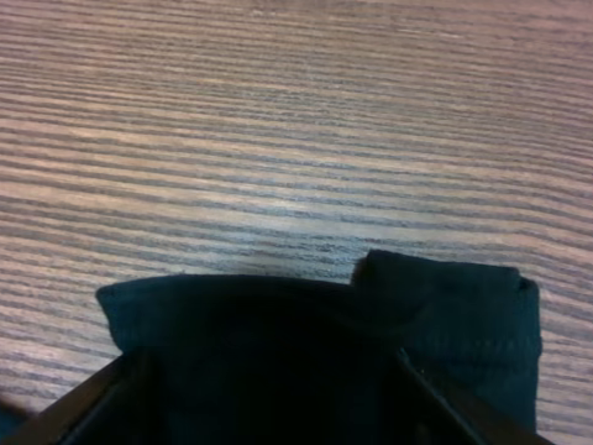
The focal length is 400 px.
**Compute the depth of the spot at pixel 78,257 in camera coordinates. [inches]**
4.2 inches.

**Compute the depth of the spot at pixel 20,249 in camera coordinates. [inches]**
4.2 inches.

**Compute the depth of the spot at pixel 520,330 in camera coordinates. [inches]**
4.0 inches.

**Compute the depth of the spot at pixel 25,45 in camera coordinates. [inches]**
5.0 inches.

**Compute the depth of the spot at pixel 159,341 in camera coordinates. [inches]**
3.9 inches.

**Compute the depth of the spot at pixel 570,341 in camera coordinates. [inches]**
4.2 inches.

